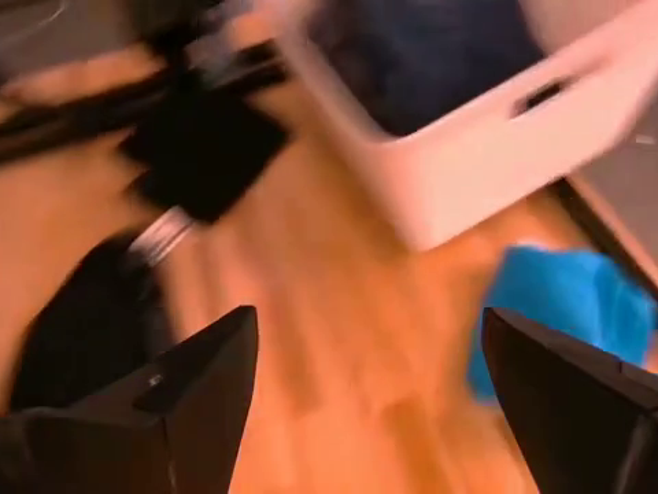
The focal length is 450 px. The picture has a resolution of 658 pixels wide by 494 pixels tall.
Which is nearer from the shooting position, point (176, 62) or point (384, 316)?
point (384, 316)

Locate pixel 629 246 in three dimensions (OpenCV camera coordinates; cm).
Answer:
(31.3, -0.1, 45.4)

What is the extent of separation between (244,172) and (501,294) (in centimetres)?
33.6

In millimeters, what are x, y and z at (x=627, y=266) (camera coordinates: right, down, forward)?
(302, 20, 443)

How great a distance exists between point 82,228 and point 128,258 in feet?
0.318

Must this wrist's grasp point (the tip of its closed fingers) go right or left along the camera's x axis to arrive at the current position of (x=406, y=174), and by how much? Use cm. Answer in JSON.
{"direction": "right", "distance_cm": 4.5}

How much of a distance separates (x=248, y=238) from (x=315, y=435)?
0.757 feet

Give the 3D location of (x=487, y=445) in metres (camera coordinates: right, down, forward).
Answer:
(0.139, 0.174, 0.385)

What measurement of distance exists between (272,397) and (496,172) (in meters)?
0.292

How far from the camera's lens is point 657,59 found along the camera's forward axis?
1.151ft

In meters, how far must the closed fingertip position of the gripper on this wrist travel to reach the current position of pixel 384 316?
0.352

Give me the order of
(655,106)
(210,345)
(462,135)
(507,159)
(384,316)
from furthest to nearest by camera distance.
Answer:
(655,106) → (384,316) → (507,159) → (462,135) → (210,345)

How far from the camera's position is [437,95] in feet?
1.343

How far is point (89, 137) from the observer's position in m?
0.631

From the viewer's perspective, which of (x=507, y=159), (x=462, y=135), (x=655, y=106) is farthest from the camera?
(x=655, y=106)

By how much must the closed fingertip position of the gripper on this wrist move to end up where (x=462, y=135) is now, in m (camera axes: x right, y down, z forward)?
(0.081, -0.097, 0.199)

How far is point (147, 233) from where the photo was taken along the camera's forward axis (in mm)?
524

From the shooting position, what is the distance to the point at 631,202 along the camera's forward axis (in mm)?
1493

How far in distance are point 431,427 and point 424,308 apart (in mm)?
115

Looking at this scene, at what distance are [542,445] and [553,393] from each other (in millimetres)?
12

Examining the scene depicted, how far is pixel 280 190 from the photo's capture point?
1.807 feet

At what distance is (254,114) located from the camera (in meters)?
0.611

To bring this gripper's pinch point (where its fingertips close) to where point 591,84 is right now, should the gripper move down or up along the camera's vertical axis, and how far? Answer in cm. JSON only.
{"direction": "up", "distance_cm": 14.1}

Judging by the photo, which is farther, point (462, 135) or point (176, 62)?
point (176, 62)

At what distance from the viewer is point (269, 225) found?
526 millimetres

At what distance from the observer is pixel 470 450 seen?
1.260ft
